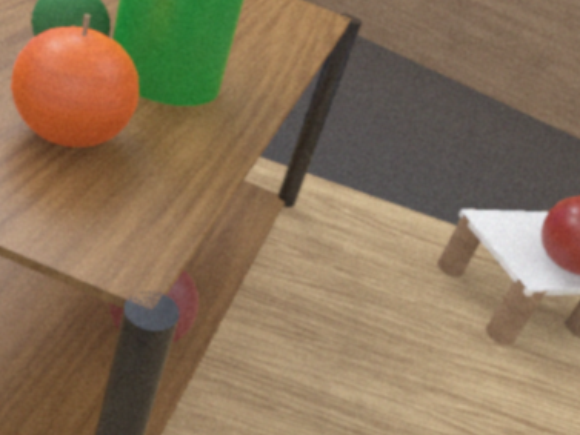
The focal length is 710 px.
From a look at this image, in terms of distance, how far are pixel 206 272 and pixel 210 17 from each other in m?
0.293

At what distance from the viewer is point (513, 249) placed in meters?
0.697

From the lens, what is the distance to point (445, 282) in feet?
2.445

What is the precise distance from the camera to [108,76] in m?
0.326

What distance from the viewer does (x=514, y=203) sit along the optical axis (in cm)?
238.5

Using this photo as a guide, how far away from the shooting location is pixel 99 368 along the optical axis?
516 millimetres

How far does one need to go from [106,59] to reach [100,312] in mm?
283

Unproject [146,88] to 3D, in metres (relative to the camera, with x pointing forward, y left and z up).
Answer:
(0.413, 0.084, 0.076)

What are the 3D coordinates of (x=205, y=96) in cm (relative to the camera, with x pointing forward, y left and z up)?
(43.0, 5.2, 7.4)

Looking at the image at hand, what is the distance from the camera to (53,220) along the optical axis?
1.001 feet

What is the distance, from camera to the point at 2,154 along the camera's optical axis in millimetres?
332

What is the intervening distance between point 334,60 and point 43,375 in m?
0.382

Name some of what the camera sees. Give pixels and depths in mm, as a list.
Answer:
- mug (180, 3): 384 mm

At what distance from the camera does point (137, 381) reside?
28.8cm
